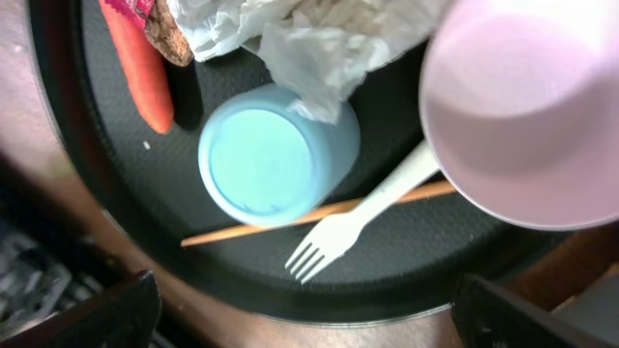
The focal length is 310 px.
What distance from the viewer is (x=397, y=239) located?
21.0cm

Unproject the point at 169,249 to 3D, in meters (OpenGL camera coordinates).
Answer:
(-0.106, -0.059, -0.241)

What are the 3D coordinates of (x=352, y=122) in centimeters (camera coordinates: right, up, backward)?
(2.8, 3.1, -18.9)

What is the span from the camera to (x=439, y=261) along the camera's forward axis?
0.682 feet

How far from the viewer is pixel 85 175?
235 mm

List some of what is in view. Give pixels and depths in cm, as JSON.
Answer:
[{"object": "round black tray", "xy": [78, 145], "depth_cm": 23.3}, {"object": "carrot", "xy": [140, 62], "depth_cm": 19.6}]

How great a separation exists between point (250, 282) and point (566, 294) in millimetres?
214

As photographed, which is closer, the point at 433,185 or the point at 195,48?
the point at 195,48

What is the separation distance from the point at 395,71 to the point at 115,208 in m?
0.224

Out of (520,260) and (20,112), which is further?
(20,112)

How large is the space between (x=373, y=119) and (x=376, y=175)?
36 mm

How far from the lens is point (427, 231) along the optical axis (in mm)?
205

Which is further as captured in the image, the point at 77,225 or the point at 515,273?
the point at 77,225

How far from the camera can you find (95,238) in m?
0.266

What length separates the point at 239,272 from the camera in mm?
240

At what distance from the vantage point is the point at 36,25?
8.21 inches

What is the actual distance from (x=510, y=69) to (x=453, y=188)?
74 millimetres

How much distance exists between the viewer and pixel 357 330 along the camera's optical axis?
9.41 inches
